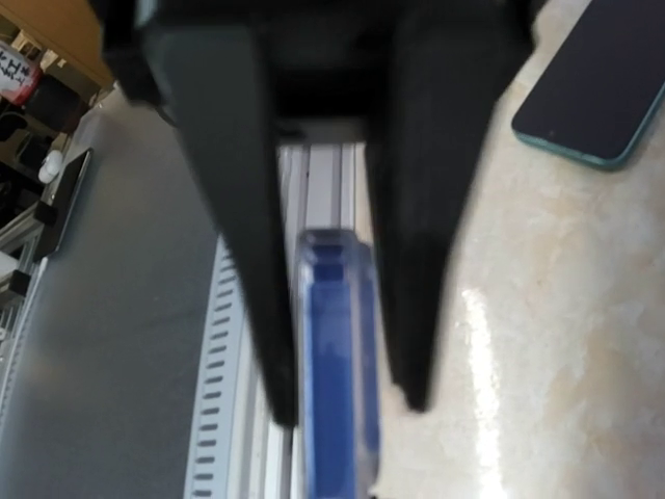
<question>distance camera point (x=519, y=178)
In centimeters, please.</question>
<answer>Around 28.1 centimeters.</answer>
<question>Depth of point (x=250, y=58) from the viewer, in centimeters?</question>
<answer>About 8.8 centimeters.</answer>
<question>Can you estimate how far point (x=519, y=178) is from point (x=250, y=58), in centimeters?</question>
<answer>Straight line: 22.7 centimeters.</answer>
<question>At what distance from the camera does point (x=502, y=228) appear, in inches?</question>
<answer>10.8 inches from the camera.</answer>
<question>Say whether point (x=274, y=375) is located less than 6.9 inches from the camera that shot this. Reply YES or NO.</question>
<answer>YES</answer>
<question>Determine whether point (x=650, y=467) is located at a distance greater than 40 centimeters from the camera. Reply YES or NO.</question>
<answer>NO</answer>
